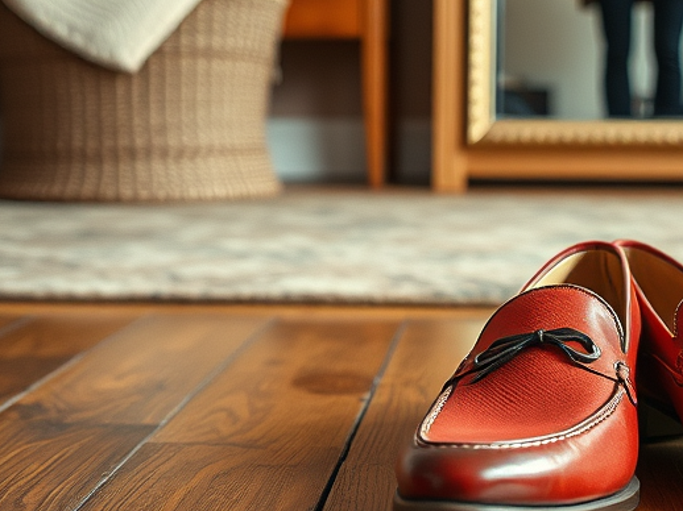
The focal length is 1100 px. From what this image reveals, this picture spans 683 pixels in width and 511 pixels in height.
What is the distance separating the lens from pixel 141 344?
41.4 inches

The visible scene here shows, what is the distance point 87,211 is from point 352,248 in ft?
2.74

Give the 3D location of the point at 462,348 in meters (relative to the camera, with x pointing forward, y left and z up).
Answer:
(1.03, -0.11, -0.09)

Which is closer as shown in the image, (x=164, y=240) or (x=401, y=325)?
(x=401, y=325)

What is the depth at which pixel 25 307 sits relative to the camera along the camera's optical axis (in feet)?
4.11

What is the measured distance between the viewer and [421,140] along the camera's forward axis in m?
3.54

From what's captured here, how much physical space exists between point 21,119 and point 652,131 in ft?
5.34

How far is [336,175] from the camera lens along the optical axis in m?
3.53

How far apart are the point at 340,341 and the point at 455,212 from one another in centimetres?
122

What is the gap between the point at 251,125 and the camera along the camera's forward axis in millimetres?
2709

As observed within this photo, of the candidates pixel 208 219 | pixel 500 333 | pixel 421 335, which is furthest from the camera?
pixel 208 219

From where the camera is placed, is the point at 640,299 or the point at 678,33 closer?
the point at 640,299

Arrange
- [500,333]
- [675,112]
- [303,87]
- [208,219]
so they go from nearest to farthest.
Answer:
[500,333] → [208,219] → [675,112] → [303,87]

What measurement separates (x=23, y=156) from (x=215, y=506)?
212 centimetres

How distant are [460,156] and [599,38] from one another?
522mm

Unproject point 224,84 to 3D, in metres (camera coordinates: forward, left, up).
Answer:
(2.58, 0.27, 0.40)

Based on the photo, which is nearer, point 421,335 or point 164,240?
point 421,335

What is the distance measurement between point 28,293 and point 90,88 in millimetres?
1296

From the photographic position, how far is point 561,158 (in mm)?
2999

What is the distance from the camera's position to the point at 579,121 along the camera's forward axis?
3.02 m

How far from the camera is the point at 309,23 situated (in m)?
3.04

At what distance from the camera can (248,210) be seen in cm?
232

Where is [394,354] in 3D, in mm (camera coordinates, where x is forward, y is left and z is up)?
(1004, -49, -90)
